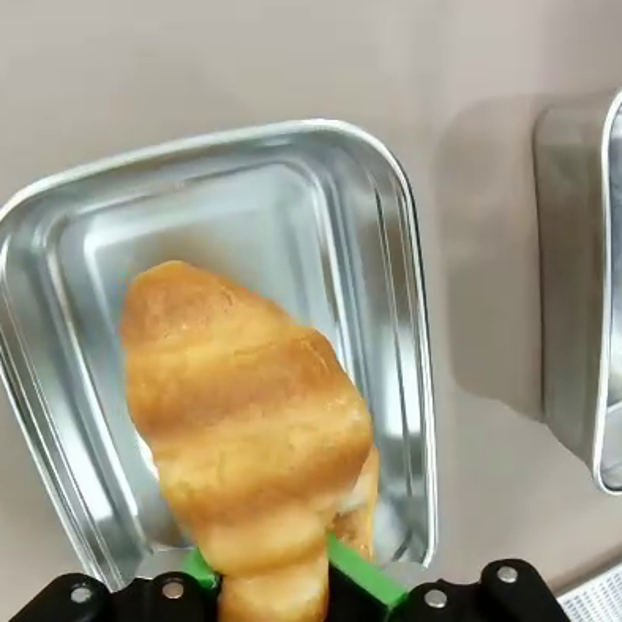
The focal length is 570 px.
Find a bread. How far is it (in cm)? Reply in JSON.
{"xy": [248, 411], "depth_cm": 10.9}
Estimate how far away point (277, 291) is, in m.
0.215
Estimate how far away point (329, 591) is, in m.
0.116
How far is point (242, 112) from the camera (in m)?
0.194
